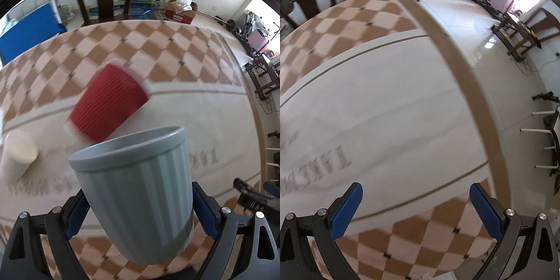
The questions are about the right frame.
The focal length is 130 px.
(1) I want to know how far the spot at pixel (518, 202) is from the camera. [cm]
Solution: 103.3 cm
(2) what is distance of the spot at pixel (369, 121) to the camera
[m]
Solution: 0.154 m
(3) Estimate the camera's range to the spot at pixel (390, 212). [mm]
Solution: 153 mm
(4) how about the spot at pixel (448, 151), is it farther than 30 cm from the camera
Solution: no
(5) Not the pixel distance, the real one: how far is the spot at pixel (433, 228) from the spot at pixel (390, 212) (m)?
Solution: 0.066 m
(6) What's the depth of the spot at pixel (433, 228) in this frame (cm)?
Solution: 16.0 cm
